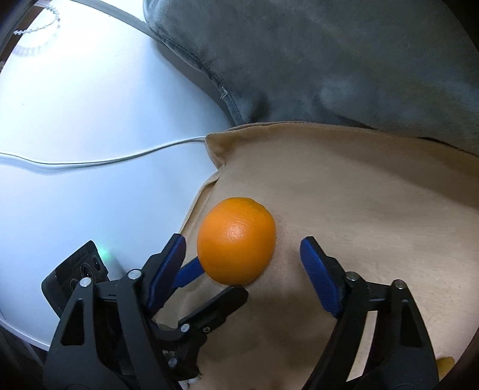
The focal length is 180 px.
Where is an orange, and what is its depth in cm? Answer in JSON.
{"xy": [236, 235], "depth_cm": 12.8}
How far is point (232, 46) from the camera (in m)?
0.122
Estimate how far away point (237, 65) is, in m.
0.143
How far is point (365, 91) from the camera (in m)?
0.084
